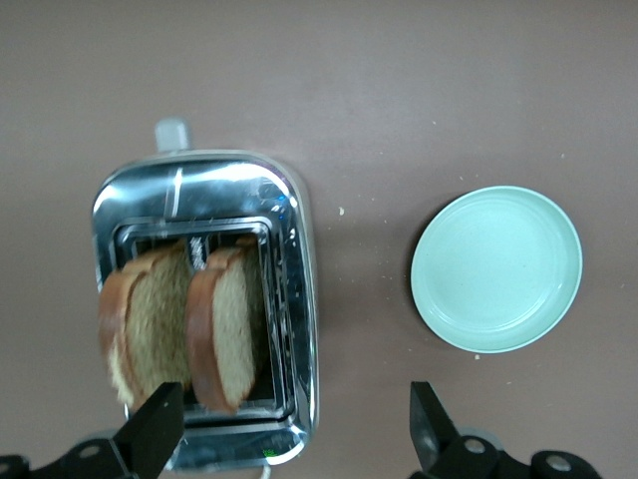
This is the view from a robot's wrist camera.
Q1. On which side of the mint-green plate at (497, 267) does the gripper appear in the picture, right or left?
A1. left

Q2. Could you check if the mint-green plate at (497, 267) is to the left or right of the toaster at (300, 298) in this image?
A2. right

